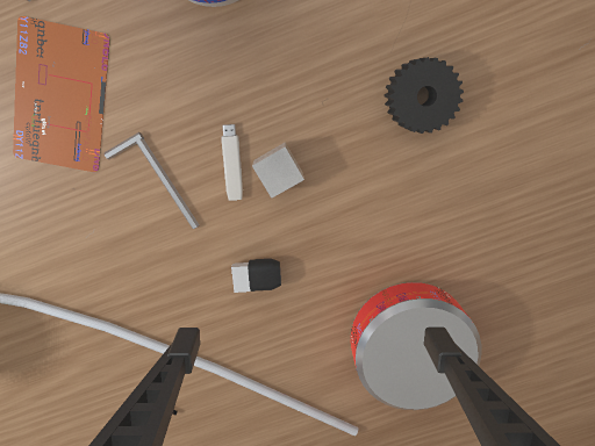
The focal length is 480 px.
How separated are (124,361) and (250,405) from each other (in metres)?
0.099

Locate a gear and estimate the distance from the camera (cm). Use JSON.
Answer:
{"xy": [436, 100], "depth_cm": 28.9}

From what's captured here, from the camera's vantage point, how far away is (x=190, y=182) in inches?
12.51

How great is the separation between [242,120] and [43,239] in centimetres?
15.8

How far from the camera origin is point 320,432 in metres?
0.377

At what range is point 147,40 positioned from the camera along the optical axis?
0.292 m

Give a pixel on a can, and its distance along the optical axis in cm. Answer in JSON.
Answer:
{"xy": [401, 347], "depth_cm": 31.7}

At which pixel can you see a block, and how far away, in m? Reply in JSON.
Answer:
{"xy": [278, 170], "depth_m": 0.293}

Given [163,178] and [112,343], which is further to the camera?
[112,343]

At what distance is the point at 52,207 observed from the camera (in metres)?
0.320

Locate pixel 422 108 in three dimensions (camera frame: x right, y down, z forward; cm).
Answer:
(7.5, -6.9, 29.0)

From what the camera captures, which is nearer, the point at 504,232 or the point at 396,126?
the point at 396,126

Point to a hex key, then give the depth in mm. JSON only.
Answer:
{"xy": [157, 168], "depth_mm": 310}

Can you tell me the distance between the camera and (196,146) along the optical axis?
31.1 cm

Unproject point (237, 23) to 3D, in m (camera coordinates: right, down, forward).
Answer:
(-0.036, -0.120, 0.291)

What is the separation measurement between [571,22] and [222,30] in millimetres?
213

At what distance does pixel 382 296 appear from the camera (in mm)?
329

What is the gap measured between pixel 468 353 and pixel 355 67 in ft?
0.655

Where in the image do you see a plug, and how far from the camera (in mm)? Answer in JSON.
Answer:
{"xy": [231, 163], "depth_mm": 308}

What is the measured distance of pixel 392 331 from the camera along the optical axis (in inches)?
12.33

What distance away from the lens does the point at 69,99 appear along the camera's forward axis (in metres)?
0.300

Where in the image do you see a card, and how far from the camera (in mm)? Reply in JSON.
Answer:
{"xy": [59, 93], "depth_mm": 299}

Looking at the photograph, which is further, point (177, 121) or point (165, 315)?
point (165, 315)
